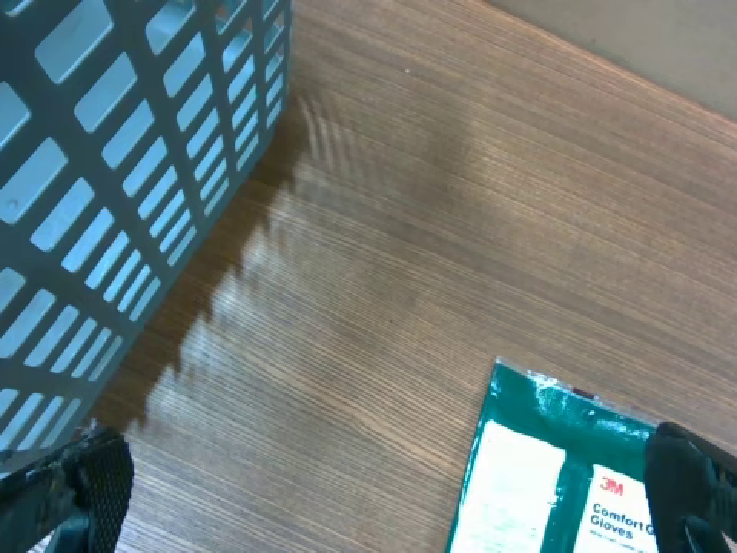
(1) farther from camera: pixel (496,140) or pixel (155,326)?
Solution: Pixel (496,140).
(2) What's the length of the vector from pixel (496,140) to pixel (579,132)?
Solution: Roughly 7.4 cm.
(3) Find the depth of pixel (396,360).
Solution: Roughly 32.9 cm.
(4) Report the point-to-point distance between pixel (396,360) and pixel (281,137).
Solution: Roughly 19.0 cm.
(5) What's the camera's distance to pixel (349,86)?
Solution: Roughly 40.6 cm.
(6) Depth of pixel (281,137) from the viewer?
Solution: Roughly 38.3 cm.
(7) need distance pixel (155,326) to pixel (349,86)
Solution: Roughly 23.6 cm.
(8) How far away from the viewer does pixel (670,106) sit?
Solution: Roughly 42.4 cm.
